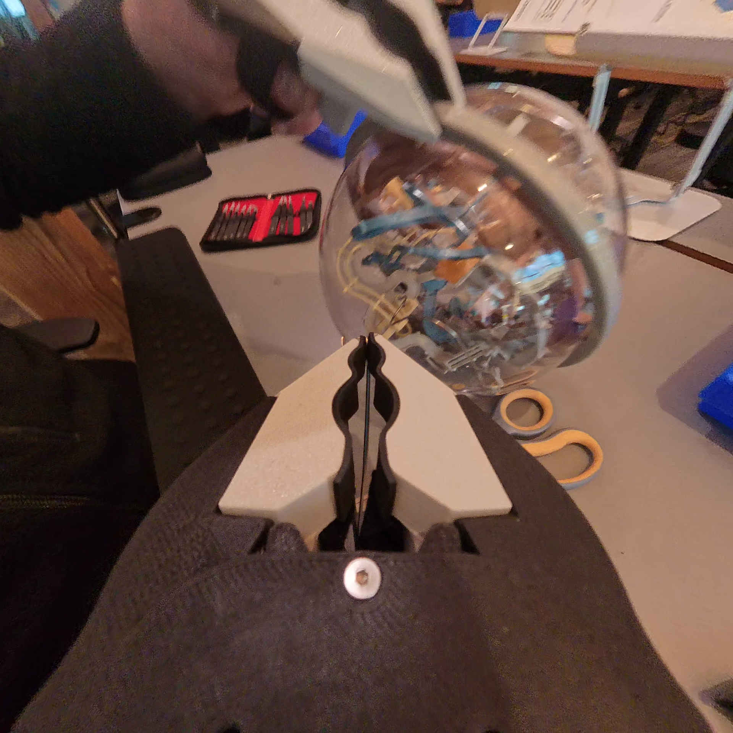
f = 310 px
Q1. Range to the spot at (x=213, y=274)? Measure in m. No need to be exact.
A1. Roughly 0.43 m

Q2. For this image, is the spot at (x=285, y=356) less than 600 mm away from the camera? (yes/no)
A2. Yes

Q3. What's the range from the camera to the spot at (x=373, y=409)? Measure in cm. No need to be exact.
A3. Roughly 28 cm

